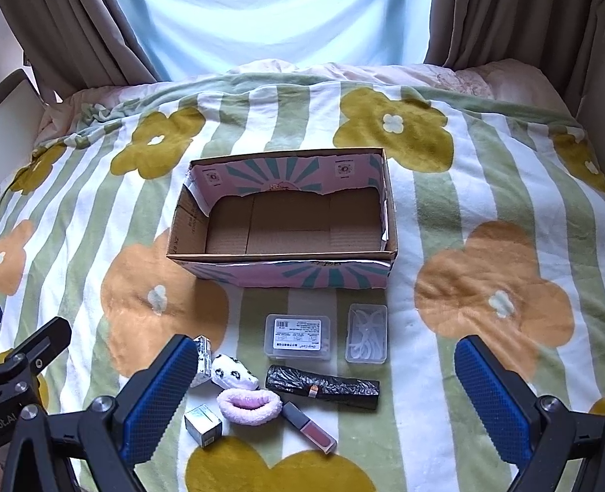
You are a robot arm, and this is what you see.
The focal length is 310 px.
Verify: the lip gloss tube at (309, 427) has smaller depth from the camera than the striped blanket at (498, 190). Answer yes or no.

yes

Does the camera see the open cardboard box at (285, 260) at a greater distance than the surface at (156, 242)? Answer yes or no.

no

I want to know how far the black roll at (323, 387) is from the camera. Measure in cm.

approximately 35.0 centimetres

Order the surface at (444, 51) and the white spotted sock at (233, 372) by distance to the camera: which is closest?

the white spotted sock at (233, 372)

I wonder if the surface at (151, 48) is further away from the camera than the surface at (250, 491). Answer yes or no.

yes

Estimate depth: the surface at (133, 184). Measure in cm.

approximately 59.0 centimetres

